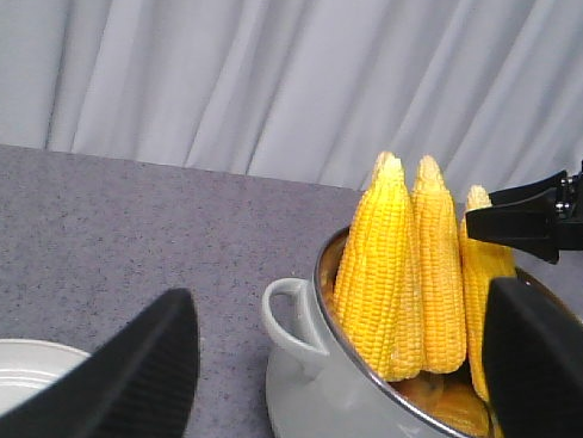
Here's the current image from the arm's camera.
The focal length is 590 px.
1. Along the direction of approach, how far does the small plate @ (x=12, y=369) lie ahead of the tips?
about 0.236 m
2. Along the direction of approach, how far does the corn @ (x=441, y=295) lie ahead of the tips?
about 0.314 m
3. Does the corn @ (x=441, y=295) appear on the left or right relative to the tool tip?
right
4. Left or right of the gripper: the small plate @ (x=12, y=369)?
left
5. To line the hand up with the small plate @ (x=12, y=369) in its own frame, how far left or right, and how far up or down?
left 0.220 m, down 0.202 m
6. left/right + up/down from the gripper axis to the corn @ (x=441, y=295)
right 0.089 m, down 0.197 m
